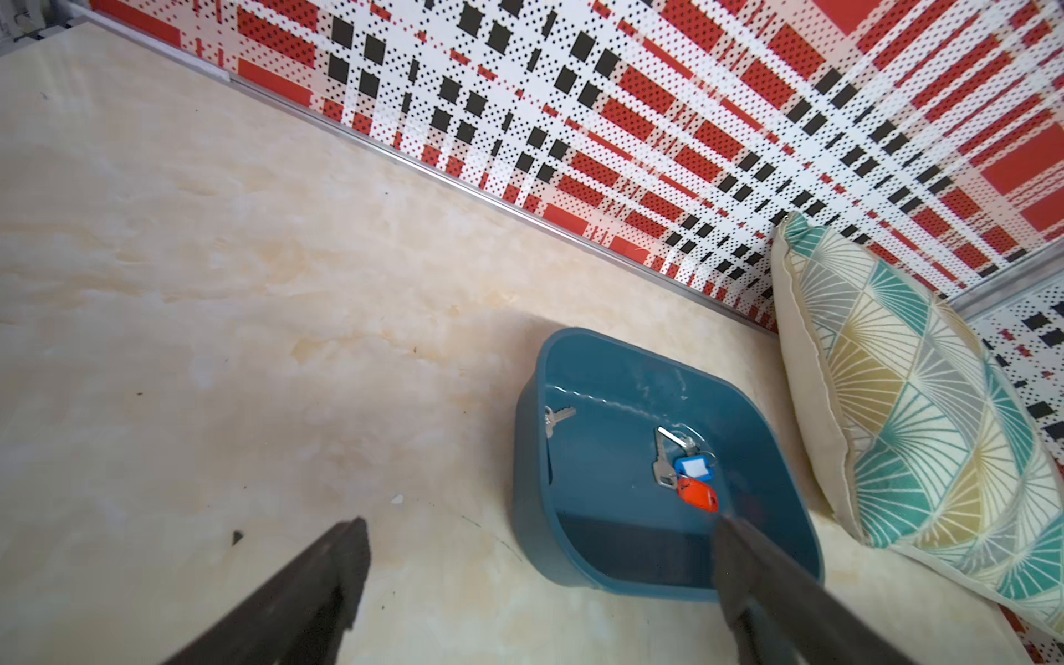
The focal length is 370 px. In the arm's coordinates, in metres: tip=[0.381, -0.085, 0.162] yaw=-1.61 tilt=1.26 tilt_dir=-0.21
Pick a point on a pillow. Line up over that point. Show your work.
Pillow: pixel (932, 467)
Where the gripper would land: (399, 622)
Offset right in the image ≈ 0.407 m
Offset up in the image ≈ 0.109 m
Image right, in the arm's axes = (cos(yaw), sin(yaw)) = (cos(-1.61), sin(-1.61)) = (-0.039, -0.999)
Image up, in the arm's axes = (-sin(yaw), cos(yaw)) = (0.999, -0.039)
Move = offset right · image right + offset up · image up = 0.407 · (-0.039, -0.999) + 0.109 · (0.999, -0.039) = (0.093, -0.411) m
Goal = tip + move = (0.381, -0.085) + (0.093, -0.411) = (0.474, -0.496) m
Distance to move = √(0.093² + (-0.411)²) = 0.421 m
Lined up already (within 0.02 m)? 0.421 ≥ 0.02, so no
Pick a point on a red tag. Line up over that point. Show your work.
Red tag: pixel (696, 492)
Where the gripper would land: (399, 622)
Offset right in the image ≈ 0.240 m
Offset up in the image ≈ 0.100 m
Image right, in the arm's axes = (cos(yaw), sin(yaw)) = (cos(-1.61), sin(-1.61)) = (-0.039, -0.999)
Image up, in the arm's axes = (-sin(yaw), cos(yaw)) = (0.999, -0.039)
Move = offset right · image right + offset up · image up = 0.240 · (-0.039, -0.999) + 0.100 · (0.999, -0.039) = (0.091, -0.244) m
Goal = tip + move = (0.381, -0.085) + (0.091, -0.244) = (0.472, -0.329) m
Distance to move = √(0.091² + (-0.244)²) = 0.260 m
Lined up already (within 0.02 m)? 0.260 ≥ 0.02, so no
